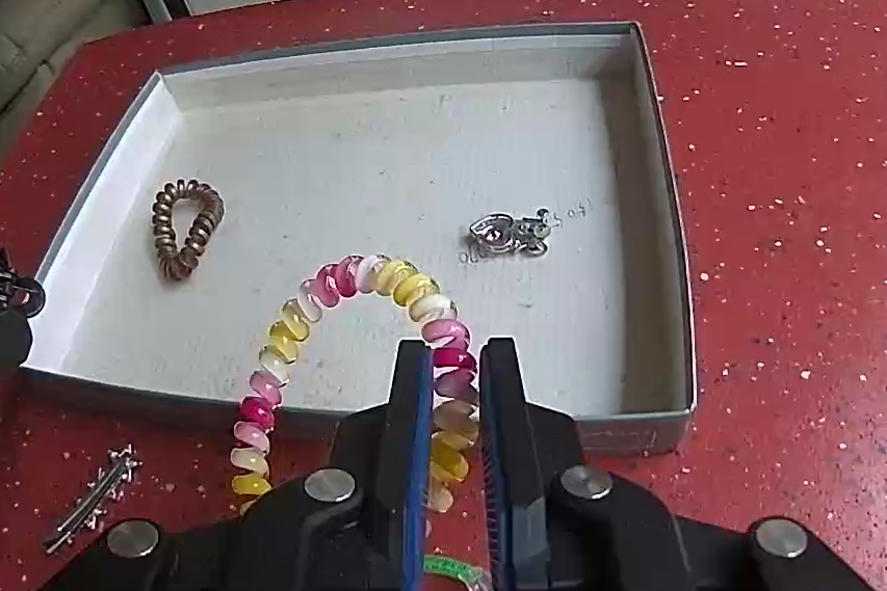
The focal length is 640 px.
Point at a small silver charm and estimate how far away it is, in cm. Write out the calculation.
Position in the image: (498, 234)
Opposite edges: (468, 232), (550, 232)
Size in pixels = 550 - 468 = 82 px
True size: about 3.5 cm
Distance = focal length * true size / size in pixels = 640 * 3.5 / 82 = 27.3 cm
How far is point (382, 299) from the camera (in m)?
0.267
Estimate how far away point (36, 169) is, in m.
0.395
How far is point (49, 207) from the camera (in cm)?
36.3
